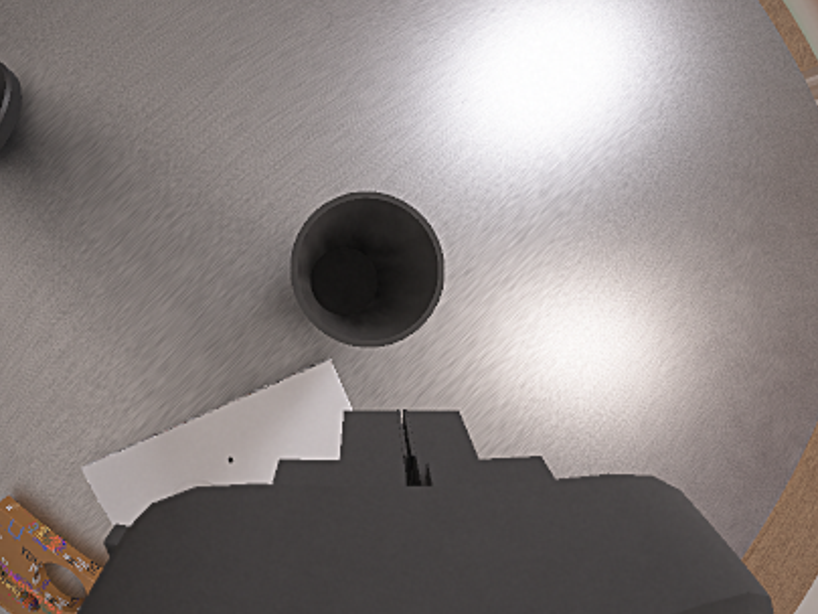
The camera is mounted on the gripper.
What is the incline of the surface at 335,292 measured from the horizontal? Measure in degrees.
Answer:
0
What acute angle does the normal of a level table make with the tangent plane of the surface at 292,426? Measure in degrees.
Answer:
90
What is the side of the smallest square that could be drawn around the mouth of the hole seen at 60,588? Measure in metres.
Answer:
0.045
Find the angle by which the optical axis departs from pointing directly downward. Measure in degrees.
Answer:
16
